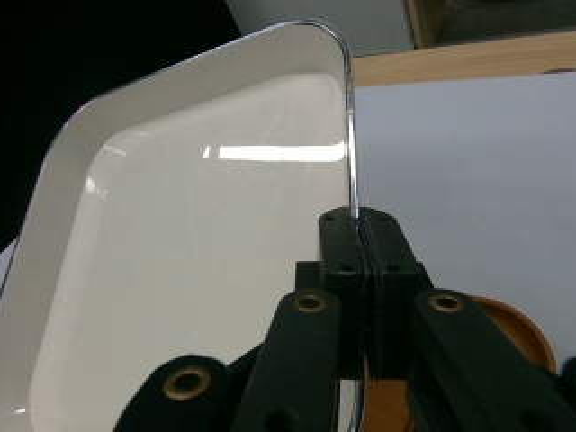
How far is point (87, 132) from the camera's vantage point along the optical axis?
10.24 inches

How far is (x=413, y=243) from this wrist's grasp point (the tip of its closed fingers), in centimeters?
15.6

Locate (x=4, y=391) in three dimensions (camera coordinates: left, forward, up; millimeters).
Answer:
(138, 202, -86)

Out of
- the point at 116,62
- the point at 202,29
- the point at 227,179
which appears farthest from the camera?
the point at 202,29

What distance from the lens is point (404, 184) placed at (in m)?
0.289

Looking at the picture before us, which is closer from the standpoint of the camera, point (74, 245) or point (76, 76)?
point (74, 245)

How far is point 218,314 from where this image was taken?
0.560 ft

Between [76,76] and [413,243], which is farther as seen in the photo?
[76,76]

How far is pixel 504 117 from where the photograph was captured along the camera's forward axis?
287mm

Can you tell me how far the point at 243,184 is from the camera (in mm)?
193

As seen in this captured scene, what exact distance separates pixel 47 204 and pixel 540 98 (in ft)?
1.145

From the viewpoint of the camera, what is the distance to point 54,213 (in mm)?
243

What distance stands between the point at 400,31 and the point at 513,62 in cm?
113.9

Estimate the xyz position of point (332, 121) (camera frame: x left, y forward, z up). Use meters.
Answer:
(-0.021, 0.179, 0.043)

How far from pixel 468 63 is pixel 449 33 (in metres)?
1.331

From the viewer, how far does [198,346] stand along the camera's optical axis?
170mm

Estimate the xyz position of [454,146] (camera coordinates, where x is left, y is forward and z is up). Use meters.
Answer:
(-0.129, 0.292, 0.053)

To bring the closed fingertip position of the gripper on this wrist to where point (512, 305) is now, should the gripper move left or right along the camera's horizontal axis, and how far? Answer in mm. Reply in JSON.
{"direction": "right", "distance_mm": 103}

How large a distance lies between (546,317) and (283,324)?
0.187 m

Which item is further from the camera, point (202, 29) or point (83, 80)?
point (202, 29)

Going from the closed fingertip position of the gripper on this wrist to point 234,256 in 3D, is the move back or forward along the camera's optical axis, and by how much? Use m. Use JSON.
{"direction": "forward", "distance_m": 0.067}

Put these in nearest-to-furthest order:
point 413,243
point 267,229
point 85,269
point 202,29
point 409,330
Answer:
1. point 409,330
2. point 267,229
3. point 85,269
4. point 413,243
5. point 202,29

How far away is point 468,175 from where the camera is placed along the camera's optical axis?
26.8 centimetres

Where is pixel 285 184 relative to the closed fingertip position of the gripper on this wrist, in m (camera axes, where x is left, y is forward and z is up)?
(0.019, 0.068, 0.021)

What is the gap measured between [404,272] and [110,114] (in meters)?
0.239

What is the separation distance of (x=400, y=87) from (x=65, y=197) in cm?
29.4

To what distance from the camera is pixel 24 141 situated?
0.980 m
